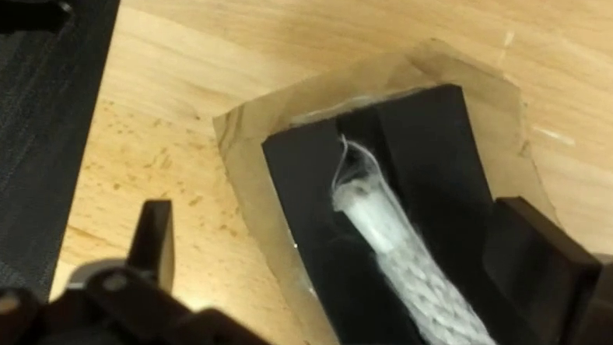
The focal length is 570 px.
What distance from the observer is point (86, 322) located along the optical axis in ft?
0.34

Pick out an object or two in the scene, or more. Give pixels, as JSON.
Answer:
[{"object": "rope", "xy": [425, 282]}]

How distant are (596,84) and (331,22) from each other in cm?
10.6

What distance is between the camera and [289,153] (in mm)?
187

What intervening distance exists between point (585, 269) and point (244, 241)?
6.26 inches

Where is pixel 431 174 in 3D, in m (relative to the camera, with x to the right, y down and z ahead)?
(0.037, 0.001, 0.179)

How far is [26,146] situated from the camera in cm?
116.3

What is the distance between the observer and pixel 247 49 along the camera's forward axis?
24.4cm

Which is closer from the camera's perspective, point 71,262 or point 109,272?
point 109,272

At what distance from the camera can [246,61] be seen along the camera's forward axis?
0.804 ft

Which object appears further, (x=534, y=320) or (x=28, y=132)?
(x=28, y=132)

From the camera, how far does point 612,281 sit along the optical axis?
122 mm

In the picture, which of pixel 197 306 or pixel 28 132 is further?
pixel 28 132

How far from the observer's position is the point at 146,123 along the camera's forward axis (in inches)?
9.97

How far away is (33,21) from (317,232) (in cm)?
94.5

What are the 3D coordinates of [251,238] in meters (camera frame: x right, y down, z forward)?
(-0.026, 0.031, 0.263)

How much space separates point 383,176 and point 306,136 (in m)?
0.03

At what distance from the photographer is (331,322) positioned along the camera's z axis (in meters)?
0.19
